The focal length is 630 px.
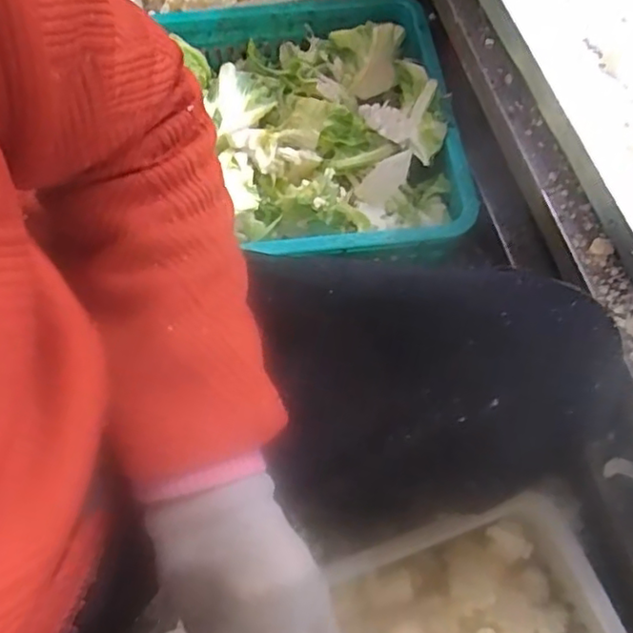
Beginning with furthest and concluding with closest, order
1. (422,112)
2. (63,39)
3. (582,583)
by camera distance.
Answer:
(422,112) > (582,583) > (63,39)

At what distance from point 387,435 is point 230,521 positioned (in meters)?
0.108

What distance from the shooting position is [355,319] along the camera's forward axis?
0.372 meters

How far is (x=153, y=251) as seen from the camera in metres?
0.314

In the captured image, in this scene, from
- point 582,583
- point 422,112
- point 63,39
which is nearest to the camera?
point 63,39

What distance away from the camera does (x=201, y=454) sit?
1.006 feet

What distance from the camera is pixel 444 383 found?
0.357 meters

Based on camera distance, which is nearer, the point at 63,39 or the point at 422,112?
the point at 63,39

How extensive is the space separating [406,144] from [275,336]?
380 mm

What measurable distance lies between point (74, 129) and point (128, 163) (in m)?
0.048

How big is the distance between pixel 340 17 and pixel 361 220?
0.282 meters

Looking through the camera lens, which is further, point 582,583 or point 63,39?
point 582,583

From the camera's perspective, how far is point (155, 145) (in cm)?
31.6

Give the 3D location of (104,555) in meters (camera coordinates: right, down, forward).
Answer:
(-0.110, 0.124, 0.340)

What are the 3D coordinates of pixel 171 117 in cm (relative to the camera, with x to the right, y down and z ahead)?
(-7.4, -10.3, 31.8)

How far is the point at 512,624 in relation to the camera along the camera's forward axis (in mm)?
520

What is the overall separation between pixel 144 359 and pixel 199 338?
2.8cm

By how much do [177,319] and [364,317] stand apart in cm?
11.4

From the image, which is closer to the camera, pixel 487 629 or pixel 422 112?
pixel 487 629

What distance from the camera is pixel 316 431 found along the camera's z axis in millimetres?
380

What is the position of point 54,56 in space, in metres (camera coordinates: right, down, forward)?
(-0.095, -0.095, 0.226)

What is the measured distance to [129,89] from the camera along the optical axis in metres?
0.276

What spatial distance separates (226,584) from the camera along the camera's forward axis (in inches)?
12.04
